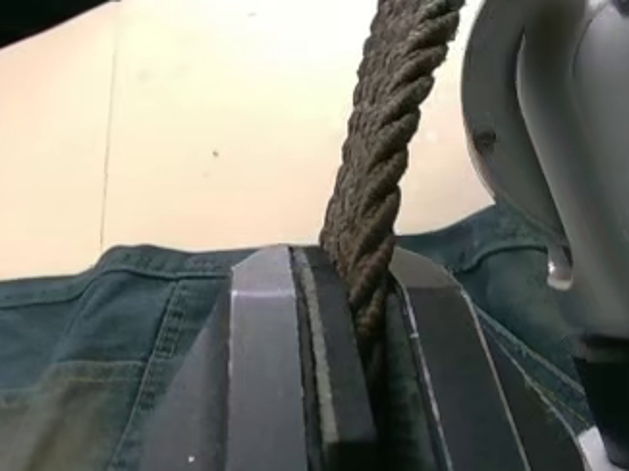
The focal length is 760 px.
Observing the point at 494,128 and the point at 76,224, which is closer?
the point at 494,128

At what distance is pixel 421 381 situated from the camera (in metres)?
0.065

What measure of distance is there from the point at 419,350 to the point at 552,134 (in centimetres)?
8.8

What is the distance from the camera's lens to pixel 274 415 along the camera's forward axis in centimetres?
6.1

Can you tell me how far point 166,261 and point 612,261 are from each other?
0.946ft

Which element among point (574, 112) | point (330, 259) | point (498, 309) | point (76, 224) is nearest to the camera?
point (330, 259)

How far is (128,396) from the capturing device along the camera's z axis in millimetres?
337

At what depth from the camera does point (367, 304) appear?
2.99 inches

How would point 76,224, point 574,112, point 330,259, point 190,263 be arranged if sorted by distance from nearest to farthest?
point 330,259, point 574,112, point 190,263, point 76,224

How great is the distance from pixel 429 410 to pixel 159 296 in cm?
32.8

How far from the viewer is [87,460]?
31.5cm

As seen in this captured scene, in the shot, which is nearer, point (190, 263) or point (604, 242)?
point (604, 242)

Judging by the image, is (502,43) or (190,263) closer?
(502,43)

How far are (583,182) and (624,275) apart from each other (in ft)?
0.062

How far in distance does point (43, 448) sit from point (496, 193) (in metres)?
0.259

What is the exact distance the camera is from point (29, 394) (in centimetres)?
35.9

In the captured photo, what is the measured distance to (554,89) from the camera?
142 millimetres

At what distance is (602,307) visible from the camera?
145 millimetres

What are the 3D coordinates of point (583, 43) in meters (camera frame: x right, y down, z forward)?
(0.049, -0.035, 0.140)

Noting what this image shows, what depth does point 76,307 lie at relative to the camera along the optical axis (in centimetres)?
40.1

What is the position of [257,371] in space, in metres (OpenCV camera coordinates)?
(-0.005, 0.012, 0.065)

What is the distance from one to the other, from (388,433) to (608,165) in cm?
9.2

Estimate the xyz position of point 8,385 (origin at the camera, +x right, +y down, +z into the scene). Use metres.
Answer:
(-0.157, 0.077, 0.372)
